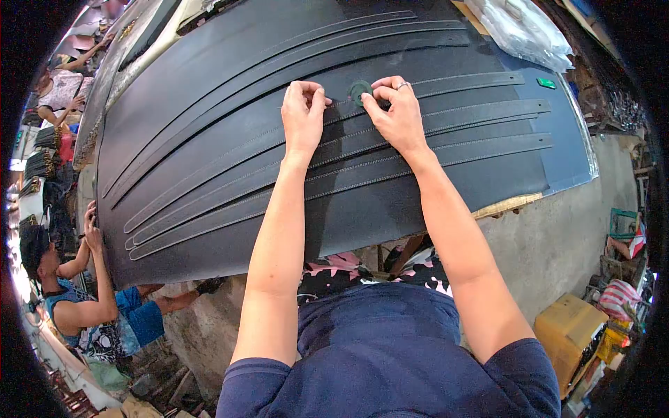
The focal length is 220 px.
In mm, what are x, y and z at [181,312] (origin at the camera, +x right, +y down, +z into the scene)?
(-1355, 826, 1389)

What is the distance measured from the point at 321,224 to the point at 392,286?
19.4cm

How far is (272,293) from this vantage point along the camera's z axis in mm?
273

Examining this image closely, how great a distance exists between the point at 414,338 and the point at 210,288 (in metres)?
1.471

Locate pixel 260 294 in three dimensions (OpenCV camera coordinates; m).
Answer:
(-0.104, 0.104, 0.270)

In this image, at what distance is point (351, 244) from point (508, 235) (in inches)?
47.96

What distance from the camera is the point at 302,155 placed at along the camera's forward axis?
0.284 meters

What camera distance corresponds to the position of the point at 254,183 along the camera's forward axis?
1.087ft

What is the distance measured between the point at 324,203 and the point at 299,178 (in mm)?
57

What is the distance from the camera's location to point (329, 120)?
1.032 feet

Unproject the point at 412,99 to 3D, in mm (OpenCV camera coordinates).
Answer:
(105, -162, 246)

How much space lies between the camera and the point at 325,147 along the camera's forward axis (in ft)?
1.040

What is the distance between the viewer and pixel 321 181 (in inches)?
12.63

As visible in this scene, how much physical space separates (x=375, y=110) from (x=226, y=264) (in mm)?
350

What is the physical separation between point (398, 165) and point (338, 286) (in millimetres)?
251

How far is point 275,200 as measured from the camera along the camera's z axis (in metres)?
0.285

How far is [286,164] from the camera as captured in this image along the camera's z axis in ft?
0.924

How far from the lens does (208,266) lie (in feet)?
1.142
